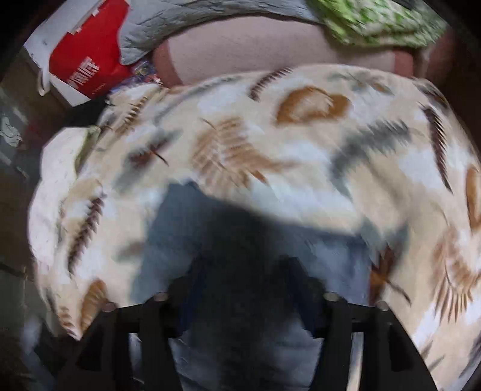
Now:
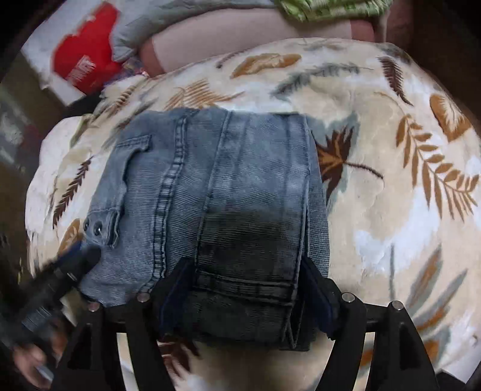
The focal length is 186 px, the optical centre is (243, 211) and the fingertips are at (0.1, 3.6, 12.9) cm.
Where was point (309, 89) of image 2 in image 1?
[367, 170]
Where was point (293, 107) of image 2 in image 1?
[353, 205]
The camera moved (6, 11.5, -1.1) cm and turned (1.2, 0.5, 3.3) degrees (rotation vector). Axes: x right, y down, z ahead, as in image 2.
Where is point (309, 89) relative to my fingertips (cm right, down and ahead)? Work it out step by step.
Match in image 1: (367, 170)
Lens distortion: too large to triangulate
Estimated depth ~ 20.4 cm
Right of the camera ~ 9.1 cm
Down from the camera ~ -16.9 cm
Offset = (right, down, depth) - fingertips = (9.1, -16.9, 20.4) - (0.1, 3.6, 12.9) = (9.0, -20.5, 7.5) cm
If I closed now, would that point be between the fingertips? no
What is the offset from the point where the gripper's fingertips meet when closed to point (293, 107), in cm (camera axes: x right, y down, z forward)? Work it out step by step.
Match in image 1: (353, 205)
Lens distortion: too large to triangulate
Estimated depth ~ 19.5 cm
Right of the camera ~ 6.1 cm
Down from the camera ~ -12.7 cm
Offset = (right, down, depth) - fingertips = (6.1, -12.7, 19.5) - (0.1, 3.6, 12.9) = (6.0, -16.3, 6.6) cm
If I closed now, would that point be between the fingertips? no
